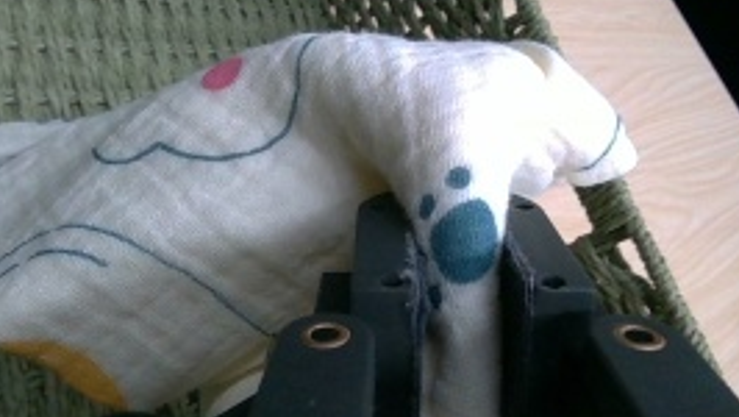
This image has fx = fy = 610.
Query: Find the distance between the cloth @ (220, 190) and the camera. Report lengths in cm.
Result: 11.5 cm
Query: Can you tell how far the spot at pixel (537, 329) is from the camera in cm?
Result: 7.7 cm
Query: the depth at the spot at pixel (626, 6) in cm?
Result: 57.6 cm
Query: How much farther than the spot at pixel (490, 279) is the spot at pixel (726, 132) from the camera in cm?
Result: 48.7 cm
